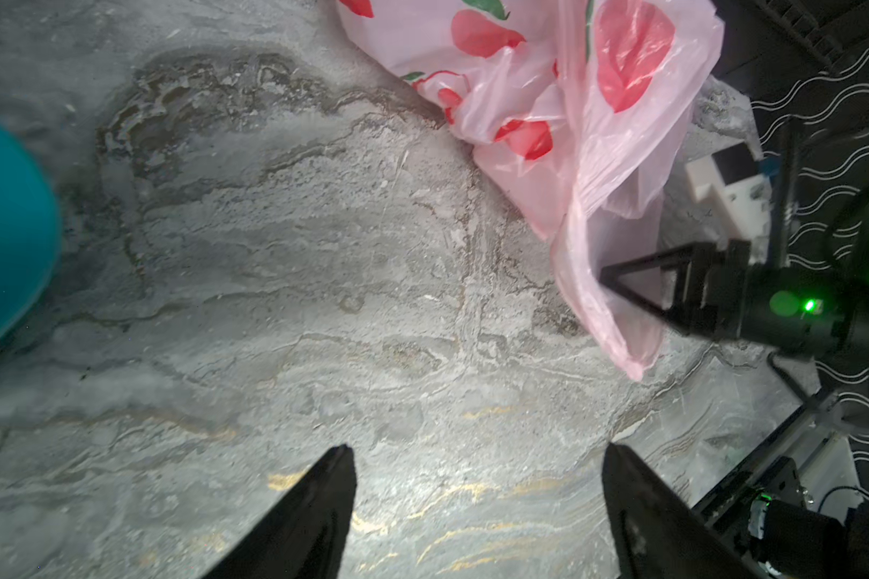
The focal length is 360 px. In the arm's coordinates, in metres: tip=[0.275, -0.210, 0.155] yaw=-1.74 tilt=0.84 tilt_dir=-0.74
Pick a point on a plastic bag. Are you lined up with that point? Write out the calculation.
Plastic bag: at (562, 57)
Going straight down, the gripper lands at: (358, 401)
Offset right in the picture ≈ 0.074 m
Offset up in the picture ≈ 0.176 m
Picture right, in the arm's axes = (cos(yaw), sin(yaw)) = (cos(-1.74), sin(-1.74)) = (-0.168, -0.986)
Picture up, in the arm's axes = (-sin(yaw), cos(yaw)) = (0.986, -0.168)
Move = offset right × picture right + offset up × picture up = 0.074 × (-0.168, -0.986) + 0.176 × (0.986, -0.168) = (0.161, -0.103) m
Target = tip + move = (0.275, -0.210) + (0.161, -0.103) = (0.436, -0.313) m
Length of the move = √(0.161² + (-0.103)²) = 0.191 m
Lined up (within 0.02 m)? 0.191 ≥ 0.02, so no
